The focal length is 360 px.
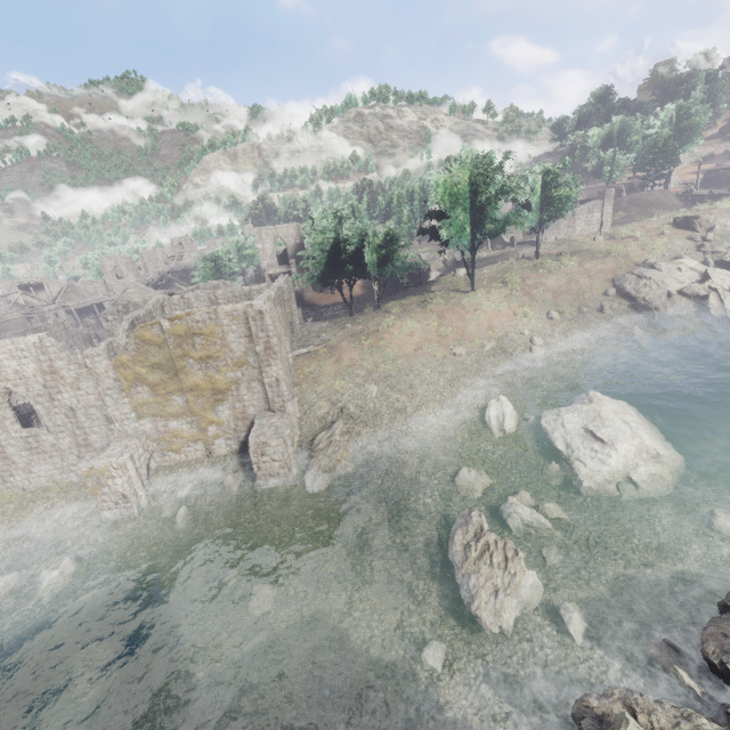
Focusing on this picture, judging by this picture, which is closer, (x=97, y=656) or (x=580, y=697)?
(x=580, y=697)

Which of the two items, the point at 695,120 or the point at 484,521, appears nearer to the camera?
the point at 484,521

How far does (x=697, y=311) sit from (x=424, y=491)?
3065 cm

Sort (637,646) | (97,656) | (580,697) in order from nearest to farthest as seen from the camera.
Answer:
(580,697) < (637,646) < (97,656)

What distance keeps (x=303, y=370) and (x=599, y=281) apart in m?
30.3

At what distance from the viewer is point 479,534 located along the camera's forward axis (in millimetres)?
14680

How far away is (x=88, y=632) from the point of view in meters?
15.9

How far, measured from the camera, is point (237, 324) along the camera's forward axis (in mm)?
21938

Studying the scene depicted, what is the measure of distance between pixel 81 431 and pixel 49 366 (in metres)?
4.43

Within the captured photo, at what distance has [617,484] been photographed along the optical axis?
57.3 feet

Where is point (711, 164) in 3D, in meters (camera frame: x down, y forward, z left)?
(-41.48, 75.62, -71.73)

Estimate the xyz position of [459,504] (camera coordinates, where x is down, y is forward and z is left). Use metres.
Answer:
(6.88, 17.97, -4.63)

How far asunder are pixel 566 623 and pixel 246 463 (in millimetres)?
18234

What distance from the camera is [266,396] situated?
23578mm

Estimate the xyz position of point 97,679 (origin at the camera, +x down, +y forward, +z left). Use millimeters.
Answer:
(12181, 14148, 10368)

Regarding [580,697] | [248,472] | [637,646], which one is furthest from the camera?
[248,472]

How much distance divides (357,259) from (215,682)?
3287 centimetres

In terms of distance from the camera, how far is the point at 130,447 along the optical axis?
71.1 ft

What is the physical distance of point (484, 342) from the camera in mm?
31328

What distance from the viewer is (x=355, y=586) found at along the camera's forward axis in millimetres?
15188

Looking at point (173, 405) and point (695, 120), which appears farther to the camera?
point (695, 120)

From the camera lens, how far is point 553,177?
37.4 metres

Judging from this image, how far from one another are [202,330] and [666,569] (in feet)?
80.1
